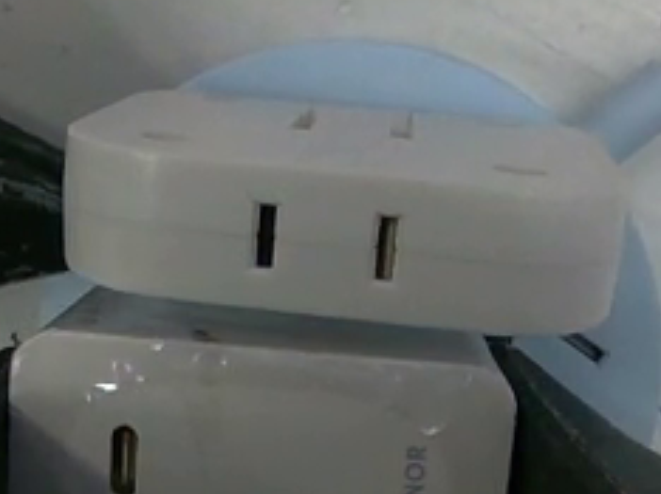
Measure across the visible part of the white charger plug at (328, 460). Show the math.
Actual span ≈ 5.4 cm
Endpoints: (13, 425), (508, 480)
Apparent span = √((508 − 13)² + (480 − 425)²) = 498 px
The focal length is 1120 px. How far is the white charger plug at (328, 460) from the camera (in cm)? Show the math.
Depth = focal length × actual span ÷ apparent span = 1120 × 5.4 ÷ 498 = 12.1 cm
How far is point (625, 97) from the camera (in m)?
0.188
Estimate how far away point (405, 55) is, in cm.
18.4
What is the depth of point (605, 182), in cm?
11.7
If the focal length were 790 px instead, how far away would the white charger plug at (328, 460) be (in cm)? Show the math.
Depth = focal length × actual span ÷ apparent span = 790 × 5.4 ÷ 498 = 8.6 cm
